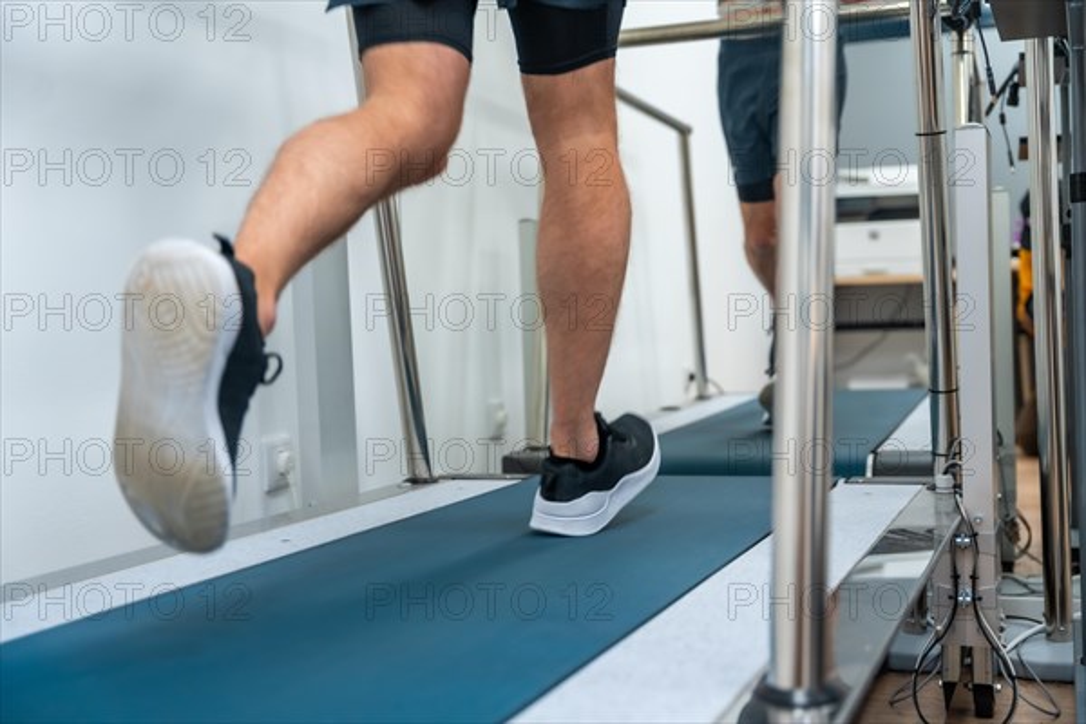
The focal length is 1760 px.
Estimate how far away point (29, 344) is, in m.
2.282
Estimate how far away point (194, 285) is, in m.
1.634
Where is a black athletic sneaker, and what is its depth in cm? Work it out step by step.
Pixel: (187, 388)
Opposite edges: (176, 547), (198, 243)
Apparent size = sqrt((198 - 176)**2 + (547 - 243)**2) = 305 px
Real size ~ 28.5 cm
Depth = focal length * real size / apparent size = 1760 * 28.5 / 305 = 164.5 cm
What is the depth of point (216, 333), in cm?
164.1
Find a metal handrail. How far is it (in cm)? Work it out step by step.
Pixel: (688, 230)
Opposite edges: (663, 111), (706, 397)
Apparent size = sqrt((706 - 663)**2 + (397 - 111)**2) = 289 px
Real size ~ 72.0 cm
Depth = focal length * real size / apparent size = 1760 * 72.0 / 289 = 438.5 cm
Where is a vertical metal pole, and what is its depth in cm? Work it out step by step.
Pixel: (1048, 342)
Opposite edges: (1038, 38), (1059, 636)
Apparent size = sqrt((1059 - 1038)**2 + (636 - 38)**2) = 598 px
Real size ~ 88.6 cm
Depth = focal length * real size / apparent size = 1760 * 88.6 / 598 = 260.8 cm
